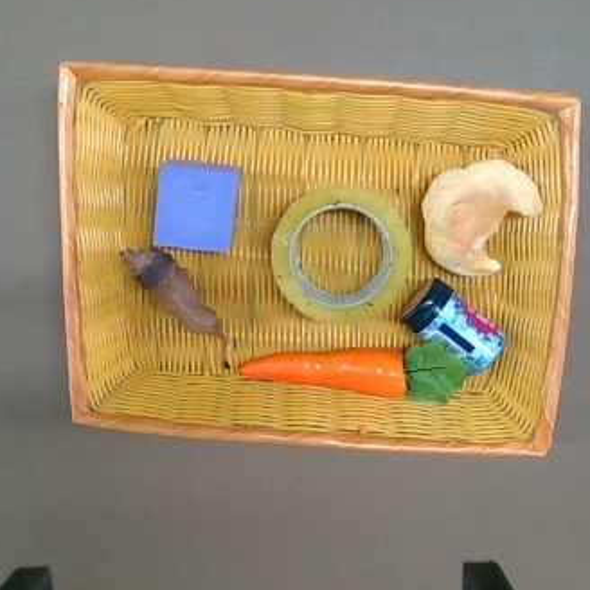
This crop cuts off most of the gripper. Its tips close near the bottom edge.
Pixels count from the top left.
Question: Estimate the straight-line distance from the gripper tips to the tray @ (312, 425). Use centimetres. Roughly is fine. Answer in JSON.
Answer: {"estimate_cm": 41}

